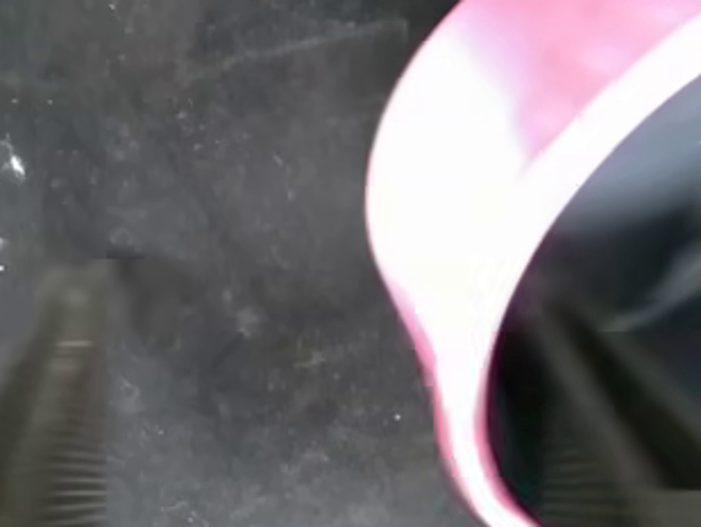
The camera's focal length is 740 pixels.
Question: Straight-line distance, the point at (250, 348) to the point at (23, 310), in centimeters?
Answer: About 4.0 centimeters apart.

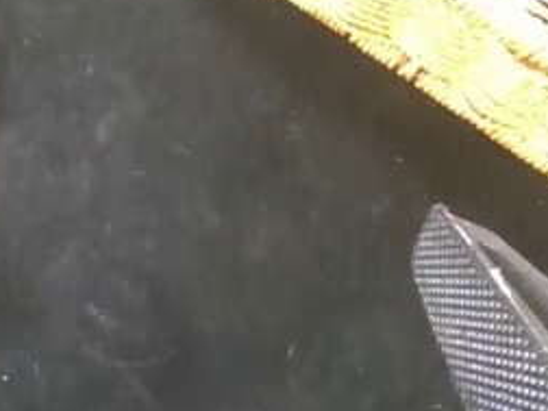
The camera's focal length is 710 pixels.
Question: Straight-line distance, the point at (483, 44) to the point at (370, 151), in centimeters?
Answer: About 6.0 centimeters apart.

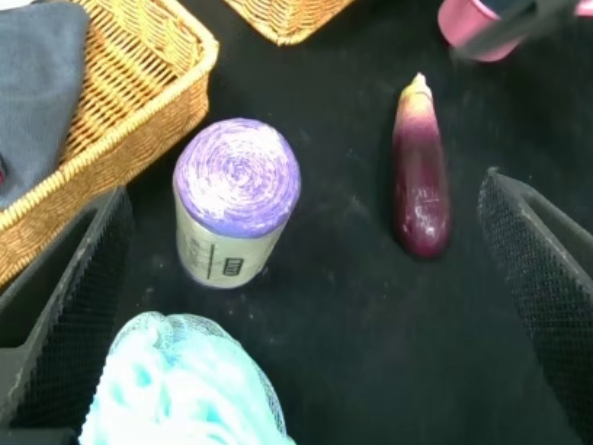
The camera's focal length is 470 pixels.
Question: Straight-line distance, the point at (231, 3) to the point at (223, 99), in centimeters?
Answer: About 10.0 centimeters apart.

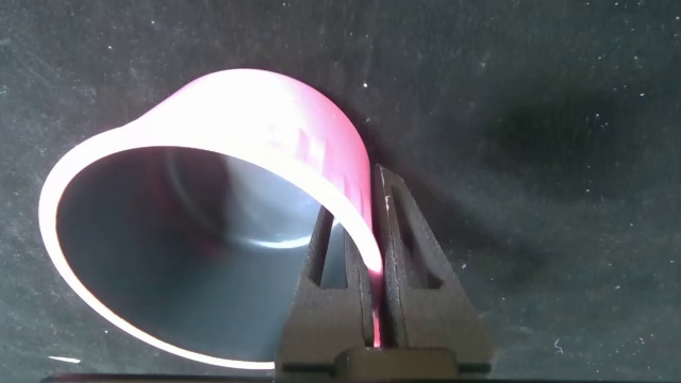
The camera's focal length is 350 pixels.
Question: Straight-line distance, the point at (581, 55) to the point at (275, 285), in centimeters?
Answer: About 12.0 centimeters apart.

